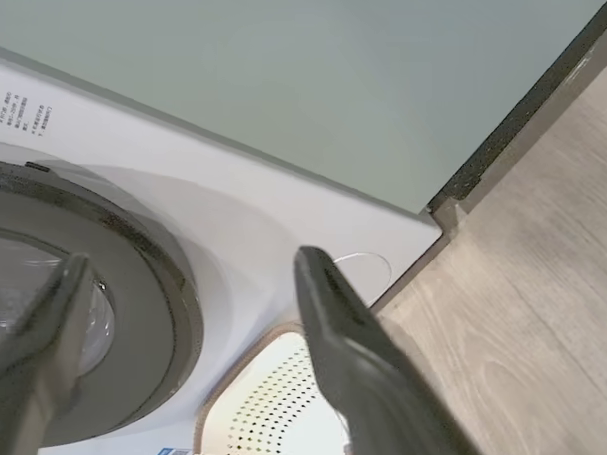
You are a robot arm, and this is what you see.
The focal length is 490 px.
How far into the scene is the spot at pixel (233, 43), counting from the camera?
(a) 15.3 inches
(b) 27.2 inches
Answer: (a) 15.3 inches
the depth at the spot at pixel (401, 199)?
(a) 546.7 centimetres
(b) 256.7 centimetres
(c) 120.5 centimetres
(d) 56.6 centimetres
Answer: (d) 56.6 centimetres
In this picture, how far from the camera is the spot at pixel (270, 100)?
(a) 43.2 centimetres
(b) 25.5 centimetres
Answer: (a) 43.2 centimetres
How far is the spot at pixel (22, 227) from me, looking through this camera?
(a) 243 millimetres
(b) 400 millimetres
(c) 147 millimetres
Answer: (b) 400 millimetres
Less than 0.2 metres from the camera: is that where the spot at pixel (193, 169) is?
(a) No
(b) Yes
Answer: (a) No
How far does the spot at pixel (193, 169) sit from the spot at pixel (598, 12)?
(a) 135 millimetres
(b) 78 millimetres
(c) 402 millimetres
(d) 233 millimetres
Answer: (c) 402 millimetres
